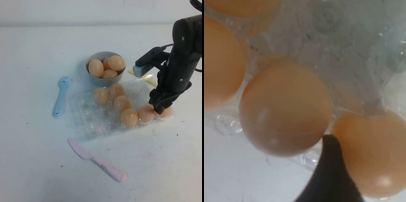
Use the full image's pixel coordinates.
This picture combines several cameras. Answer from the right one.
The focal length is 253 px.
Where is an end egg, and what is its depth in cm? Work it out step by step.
Location: (378, 153)
Opposite edges: (366, 117), (398, 193)
Span in the image = √((398 - 366)² + (193 - 117)²) = 82 px
Actual span ≈ 3.9 cm
Depth = focal length · actual span / span in the image = 253 · 3.9 / 82 = 12.0 cm
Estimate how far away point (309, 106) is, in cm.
11.3
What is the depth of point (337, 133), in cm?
13.0
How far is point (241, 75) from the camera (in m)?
0.123
